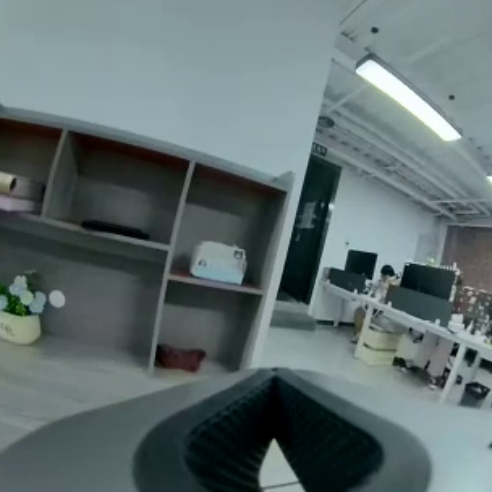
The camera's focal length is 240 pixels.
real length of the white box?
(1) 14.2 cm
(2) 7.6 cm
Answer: 1
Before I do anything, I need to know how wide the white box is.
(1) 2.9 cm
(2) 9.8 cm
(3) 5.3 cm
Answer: 2
